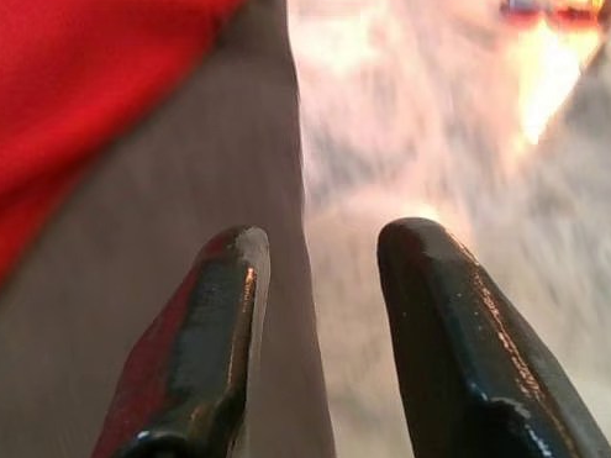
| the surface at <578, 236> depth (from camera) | 114.4 cm. |
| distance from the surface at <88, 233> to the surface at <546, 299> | 95.6 cm. |
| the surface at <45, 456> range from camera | 21.1 cm. |
